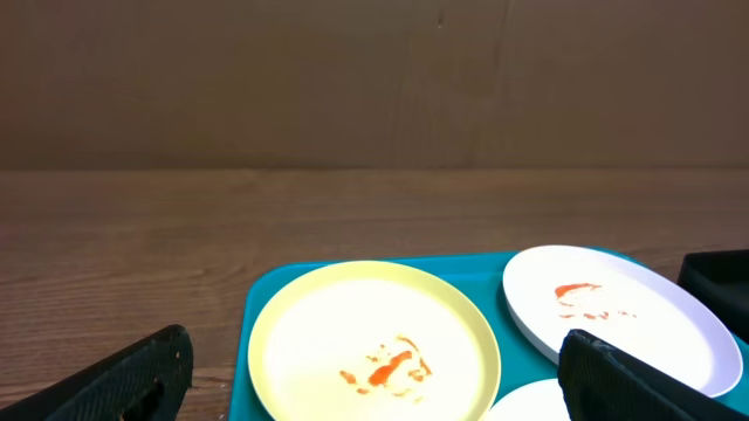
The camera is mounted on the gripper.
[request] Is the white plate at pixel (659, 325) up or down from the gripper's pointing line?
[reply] down
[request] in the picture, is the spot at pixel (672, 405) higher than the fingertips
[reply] No.
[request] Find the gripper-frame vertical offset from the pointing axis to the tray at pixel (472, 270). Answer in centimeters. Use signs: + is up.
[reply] -16.0
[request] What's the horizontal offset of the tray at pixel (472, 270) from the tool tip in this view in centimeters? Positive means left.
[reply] -10.1
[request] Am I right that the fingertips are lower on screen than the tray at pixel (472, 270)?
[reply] Yes.
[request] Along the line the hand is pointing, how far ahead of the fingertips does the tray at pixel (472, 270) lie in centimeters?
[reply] 26.1
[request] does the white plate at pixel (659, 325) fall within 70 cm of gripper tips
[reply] Yes.
